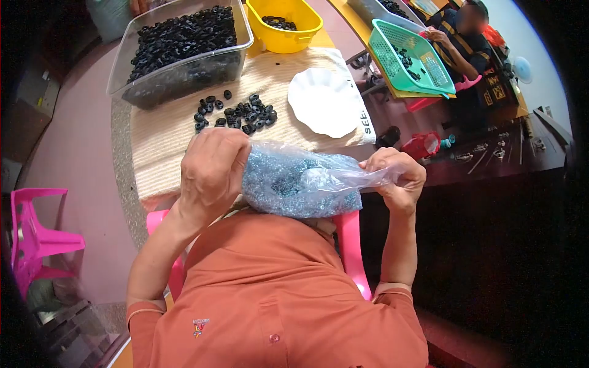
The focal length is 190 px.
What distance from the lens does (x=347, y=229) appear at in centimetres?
43.2

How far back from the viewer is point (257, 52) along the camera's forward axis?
1.291ft

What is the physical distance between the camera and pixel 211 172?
19.0 cm

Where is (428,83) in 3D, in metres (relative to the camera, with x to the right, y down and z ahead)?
(0.592, -0.444, 0.551)

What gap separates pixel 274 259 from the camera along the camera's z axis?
0.257 m

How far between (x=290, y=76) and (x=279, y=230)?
0.369m

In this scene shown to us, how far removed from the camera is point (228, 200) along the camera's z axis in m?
0.228

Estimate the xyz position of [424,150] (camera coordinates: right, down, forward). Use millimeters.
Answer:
(790, -215, 887)

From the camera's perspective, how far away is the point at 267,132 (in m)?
0.390

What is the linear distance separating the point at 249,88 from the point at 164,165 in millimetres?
257

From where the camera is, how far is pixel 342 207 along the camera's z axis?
36.8cm

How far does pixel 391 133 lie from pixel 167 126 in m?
1.154

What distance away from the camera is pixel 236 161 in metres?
0.222

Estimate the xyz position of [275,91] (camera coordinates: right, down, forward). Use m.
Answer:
(-0.034, -0.226, 0.404)

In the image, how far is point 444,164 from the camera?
1.023 m
